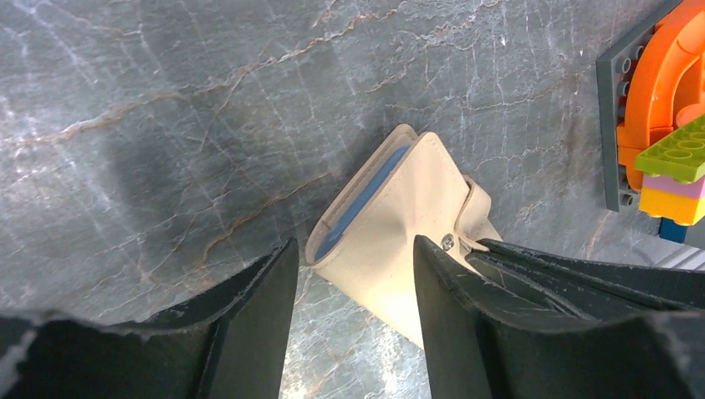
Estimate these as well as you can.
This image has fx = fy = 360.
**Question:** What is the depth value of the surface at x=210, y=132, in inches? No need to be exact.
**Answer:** Its depth is about 5in.

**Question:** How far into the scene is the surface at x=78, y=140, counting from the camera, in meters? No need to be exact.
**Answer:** Estimated at 0.11m.

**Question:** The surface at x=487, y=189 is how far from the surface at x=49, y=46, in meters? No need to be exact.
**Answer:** Estimated: 0.20m.

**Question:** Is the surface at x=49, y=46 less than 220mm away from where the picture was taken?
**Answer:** Yep.

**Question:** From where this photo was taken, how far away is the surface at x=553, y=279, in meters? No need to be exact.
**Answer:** I'd say 0.15m.

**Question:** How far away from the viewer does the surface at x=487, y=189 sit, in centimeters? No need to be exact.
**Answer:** About 21cm.

